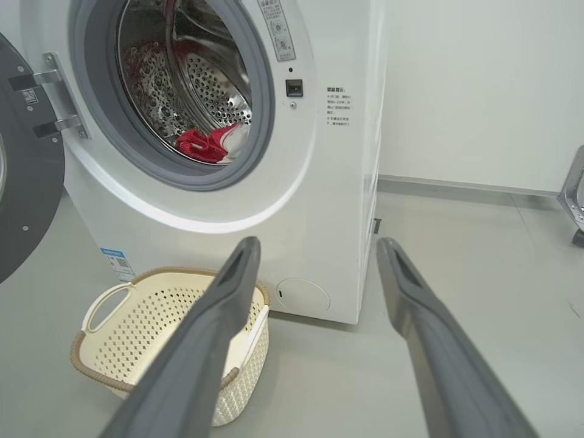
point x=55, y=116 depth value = 0.46 m
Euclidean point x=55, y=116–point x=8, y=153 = 0.09 m
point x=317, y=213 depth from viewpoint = 0.44 m
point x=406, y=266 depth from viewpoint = 0.09 m
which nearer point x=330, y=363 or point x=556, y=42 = point x=330, y=363
